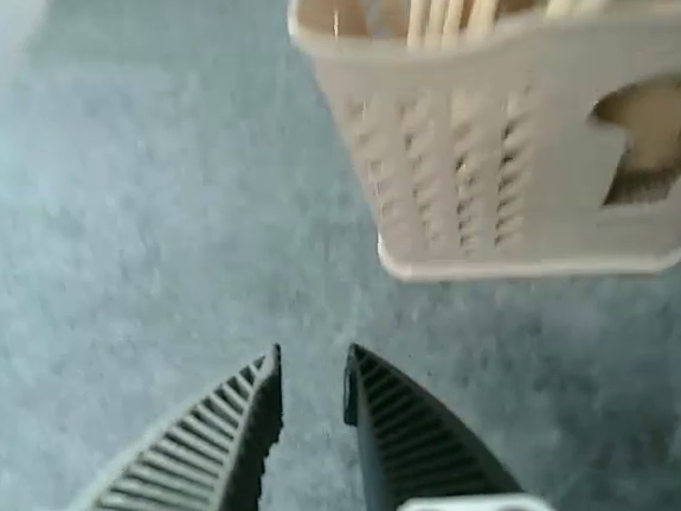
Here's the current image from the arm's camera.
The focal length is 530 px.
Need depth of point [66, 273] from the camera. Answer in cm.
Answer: 31.5 cm.
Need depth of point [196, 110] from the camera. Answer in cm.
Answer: 34.5 cm.
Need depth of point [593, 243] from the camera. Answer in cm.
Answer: 22.9 cm.
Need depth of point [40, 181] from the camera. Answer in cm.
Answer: 35.0 cm.
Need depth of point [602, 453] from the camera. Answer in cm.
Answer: 21.4 cm.
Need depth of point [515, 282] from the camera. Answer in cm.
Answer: 24.8 cm.
